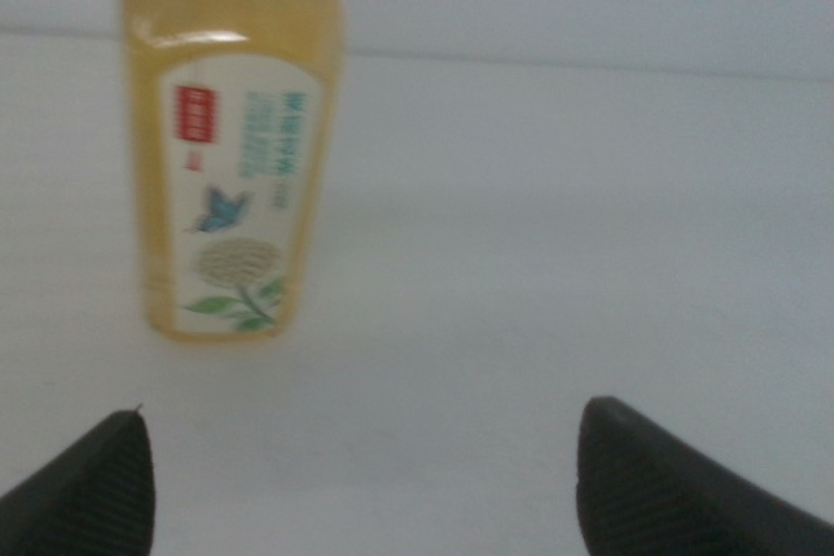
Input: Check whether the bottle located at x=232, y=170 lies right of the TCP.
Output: no
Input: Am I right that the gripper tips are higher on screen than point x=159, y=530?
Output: yes
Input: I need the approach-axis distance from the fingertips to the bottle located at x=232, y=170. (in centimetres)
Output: 10 cm
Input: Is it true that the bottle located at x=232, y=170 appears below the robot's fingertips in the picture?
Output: no
